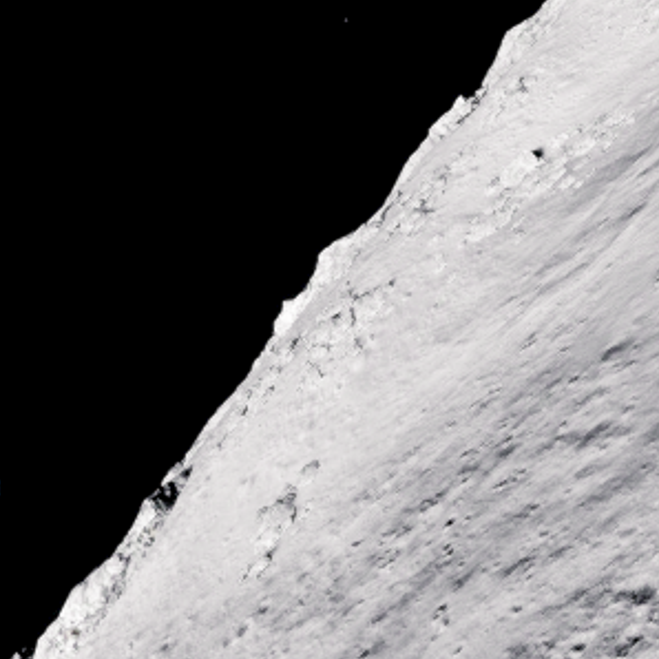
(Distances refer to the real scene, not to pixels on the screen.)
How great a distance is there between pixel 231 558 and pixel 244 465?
26.5ft

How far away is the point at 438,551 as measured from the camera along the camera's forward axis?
59.4ft

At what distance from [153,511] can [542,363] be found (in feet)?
123

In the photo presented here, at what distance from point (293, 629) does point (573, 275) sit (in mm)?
14371

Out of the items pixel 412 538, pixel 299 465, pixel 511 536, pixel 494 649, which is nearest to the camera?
pixel 494 649

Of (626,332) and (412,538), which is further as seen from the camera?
(412,538)

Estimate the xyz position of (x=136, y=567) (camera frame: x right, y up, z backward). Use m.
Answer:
(-11.73, -14.19, -50.71)

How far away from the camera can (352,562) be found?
23.8 m

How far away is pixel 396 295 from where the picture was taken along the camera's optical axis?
3983 centimetres

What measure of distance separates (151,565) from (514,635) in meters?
38.8

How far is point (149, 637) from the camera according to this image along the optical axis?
38.4m

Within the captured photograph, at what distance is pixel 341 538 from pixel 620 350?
13.7m

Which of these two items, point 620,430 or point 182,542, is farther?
point 182,542

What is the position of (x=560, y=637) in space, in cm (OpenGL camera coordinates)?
(358, -451, -1154)

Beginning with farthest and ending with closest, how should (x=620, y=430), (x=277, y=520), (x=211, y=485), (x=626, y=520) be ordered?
(x=211, y=485), (x=277, y=520), (x=620, y=430), (x=626, y=520)

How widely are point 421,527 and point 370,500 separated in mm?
6774

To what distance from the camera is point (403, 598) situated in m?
18.1

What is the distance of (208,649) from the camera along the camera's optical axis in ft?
101

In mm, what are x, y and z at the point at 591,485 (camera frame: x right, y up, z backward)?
(5054, -2855, -13862)

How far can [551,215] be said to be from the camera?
31901mm

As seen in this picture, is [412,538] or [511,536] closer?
[511,536]

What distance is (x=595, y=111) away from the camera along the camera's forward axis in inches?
1445

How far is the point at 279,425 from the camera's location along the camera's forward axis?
4263 cm
